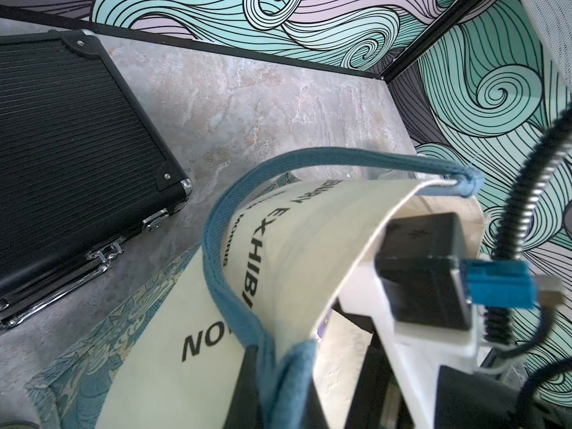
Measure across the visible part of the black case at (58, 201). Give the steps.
True size ≈ 24.9 cm
Edge pixels: (58, 31), (58, 298)
Apparent size = 298 − 31 = 267 px
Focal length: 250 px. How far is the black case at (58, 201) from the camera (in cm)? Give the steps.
Distance from the camera = focal length × true size ÷ apparent size = 250 × 24.9 ÷ 267 = 23.3 cm
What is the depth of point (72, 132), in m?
0.234
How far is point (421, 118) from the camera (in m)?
0.724
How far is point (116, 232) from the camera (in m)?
0.232
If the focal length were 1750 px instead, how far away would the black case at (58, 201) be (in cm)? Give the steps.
Distance from the camera = focal length × true size ÷ apparent size = 1750 × 24.9 ÷ 267 = 163.2 cm
